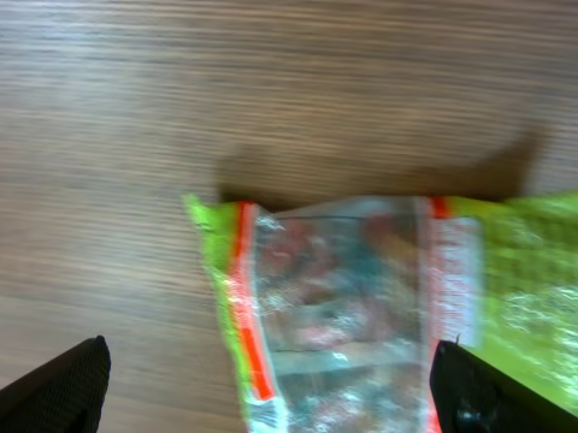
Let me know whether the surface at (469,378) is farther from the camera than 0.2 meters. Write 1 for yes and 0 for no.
0
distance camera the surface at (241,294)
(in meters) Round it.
Somewhere near 0.14 meters.
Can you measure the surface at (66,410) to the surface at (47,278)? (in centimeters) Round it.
I get 15 centimeters.
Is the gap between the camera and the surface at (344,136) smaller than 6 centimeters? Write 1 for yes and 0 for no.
0
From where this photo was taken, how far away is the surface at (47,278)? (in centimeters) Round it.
It's roughly 20 centimeters from the lens.
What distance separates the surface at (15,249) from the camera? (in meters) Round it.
I'd estimate 0.19 meters.
